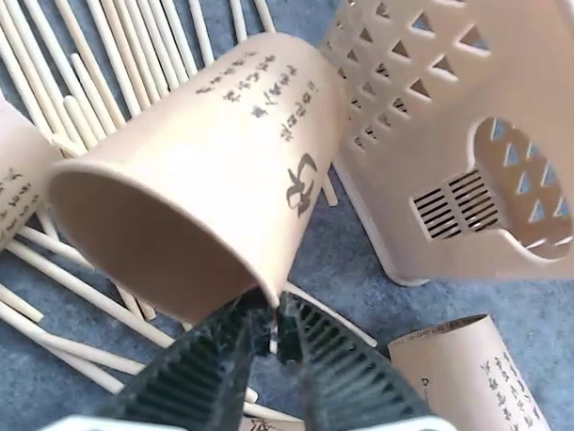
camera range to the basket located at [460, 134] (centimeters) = 14.3
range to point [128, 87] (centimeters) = 22.2
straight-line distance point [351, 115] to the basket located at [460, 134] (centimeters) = 7.1
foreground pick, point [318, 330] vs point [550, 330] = point [318, 330]
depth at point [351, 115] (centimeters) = 20.5
